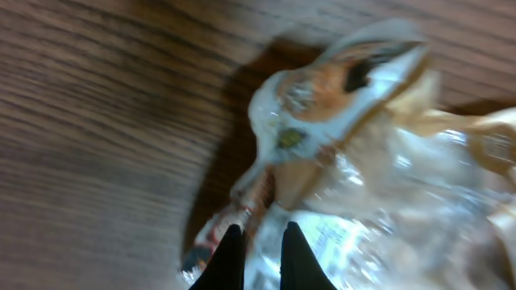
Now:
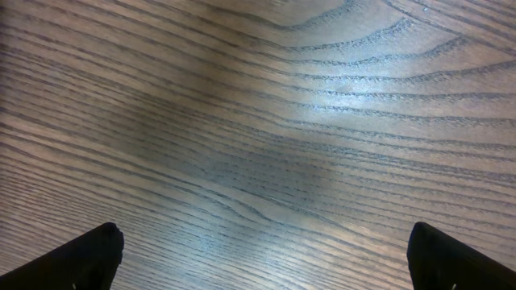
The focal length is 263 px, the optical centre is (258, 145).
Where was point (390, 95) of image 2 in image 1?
out of view
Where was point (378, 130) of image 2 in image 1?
out of view
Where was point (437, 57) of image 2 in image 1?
out of view
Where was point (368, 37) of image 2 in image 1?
out of view
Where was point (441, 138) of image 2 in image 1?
out of view
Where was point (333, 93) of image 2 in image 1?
out of view
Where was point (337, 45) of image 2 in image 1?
out of view
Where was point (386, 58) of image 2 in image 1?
out of view
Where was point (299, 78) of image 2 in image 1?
out of view
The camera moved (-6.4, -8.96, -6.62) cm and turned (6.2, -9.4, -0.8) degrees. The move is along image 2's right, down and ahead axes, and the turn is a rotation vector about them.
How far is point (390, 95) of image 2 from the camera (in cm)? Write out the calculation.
Match in image 1: out of view, so can't triangulate
Estimated depth ≈ 14.4 cm
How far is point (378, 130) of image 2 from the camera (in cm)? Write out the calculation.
Match in image 1: out of view, so can't triangulate
Estimated depth ≈ 15.0 cm
